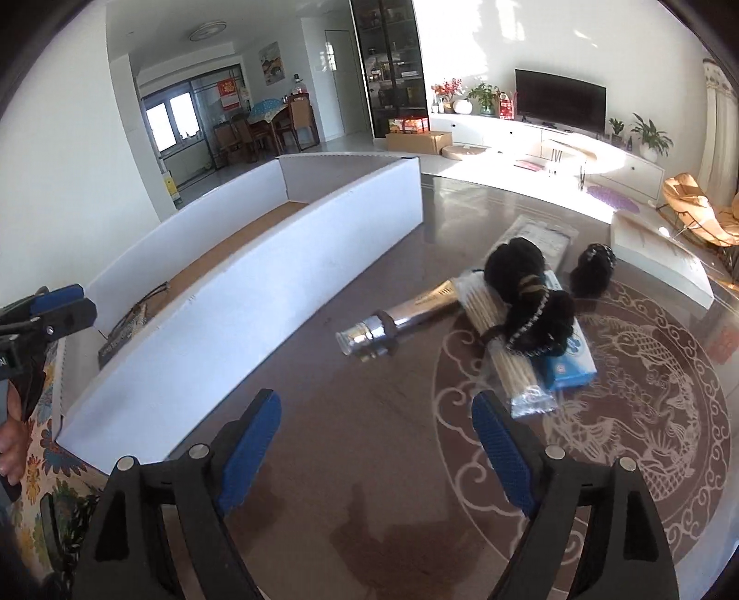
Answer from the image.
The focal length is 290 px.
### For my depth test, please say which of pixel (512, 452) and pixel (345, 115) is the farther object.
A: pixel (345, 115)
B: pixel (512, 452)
A: pixel (345, 115)

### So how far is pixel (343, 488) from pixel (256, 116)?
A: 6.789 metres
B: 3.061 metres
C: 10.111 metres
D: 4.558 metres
D: 4.558 metres

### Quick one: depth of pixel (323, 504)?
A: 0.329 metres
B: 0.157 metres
B: 0.157 metres

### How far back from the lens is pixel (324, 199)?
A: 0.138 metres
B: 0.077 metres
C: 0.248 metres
C: 0.248 metres

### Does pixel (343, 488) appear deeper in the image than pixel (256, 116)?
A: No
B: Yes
A: No

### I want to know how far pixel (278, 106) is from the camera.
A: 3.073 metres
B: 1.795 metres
A: 3.073 metres

